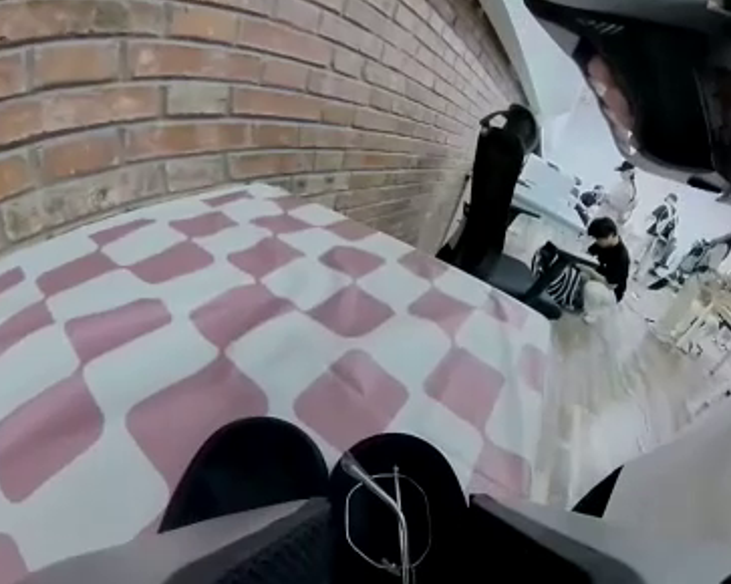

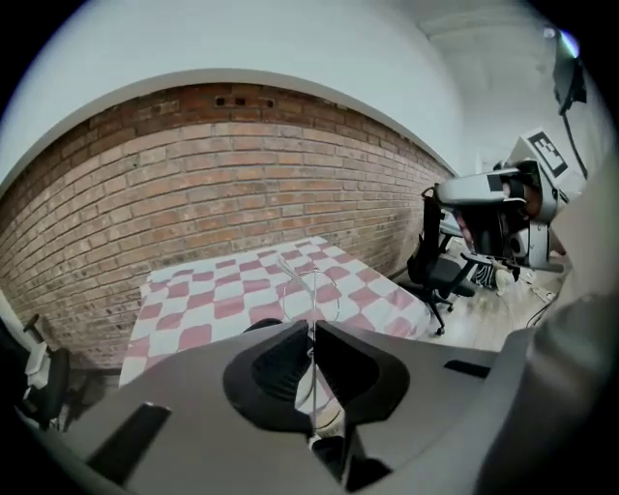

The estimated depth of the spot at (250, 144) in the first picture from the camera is 56 cm.
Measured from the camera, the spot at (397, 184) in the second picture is 100 cm away.
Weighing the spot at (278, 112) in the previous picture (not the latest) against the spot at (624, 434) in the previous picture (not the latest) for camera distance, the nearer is the spot at (278, 112) in the previous picture (not the latest).
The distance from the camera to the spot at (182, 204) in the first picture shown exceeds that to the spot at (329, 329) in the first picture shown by 17 cm.
